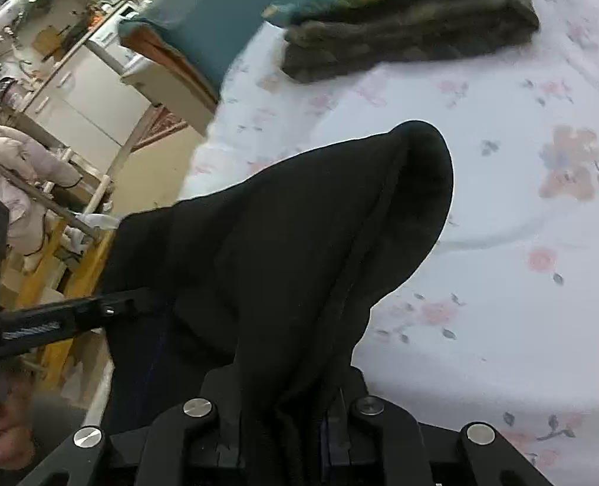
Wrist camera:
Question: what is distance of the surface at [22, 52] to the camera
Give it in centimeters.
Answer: 192.8 cm

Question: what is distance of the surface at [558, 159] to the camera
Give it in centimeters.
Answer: 21.6 cm

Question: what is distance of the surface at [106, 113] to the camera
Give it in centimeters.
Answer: 220.7 cm

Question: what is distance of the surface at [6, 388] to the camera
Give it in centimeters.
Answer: 16.5 cm

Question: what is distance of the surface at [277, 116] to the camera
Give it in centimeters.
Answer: 44.5 cm

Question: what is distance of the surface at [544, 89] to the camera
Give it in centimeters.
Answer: 24.8 cm

